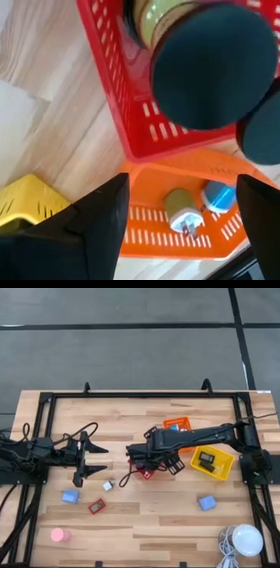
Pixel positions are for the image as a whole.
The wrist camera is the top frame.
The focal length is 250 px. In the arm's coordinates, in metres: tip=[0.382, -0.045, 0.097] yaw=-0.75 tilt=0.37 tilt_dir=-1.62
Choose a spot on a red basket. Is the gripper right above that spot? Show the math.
Red basket: at (120, 101)
Spot straight below the gripper: (140, 84)
Error right in the image ≈ -0.019 m
Error up in the image ≈ 0.010 m, after correcting for the viewing angle (in raw pixels, the point is below the landing spot)
Image right, in the arm's axes = (cos(yaw), sin(yaw)) = (cos(-0.75), sin(-0.75)) = (0.732, -0.682)
Image up, in the arm's axes = (-sin(yaw), cos(yaw)) = (0.682, 0.732)
Move = error right × image right + error up × image up = -0.019 × (0.732, -0.682) + 0.010 × (0.682, 0.732) = (-0.007, 0.020) m
New position = tip + move = (0.382, -0.045) + (-0.007, 0.020) = (0.375, -0.025) m
Distance to move = √((-0.007)² + 0.020²) = 0.021 m
Lined up (within 0.02 m)? 0.021 ≥ 0.02, so no
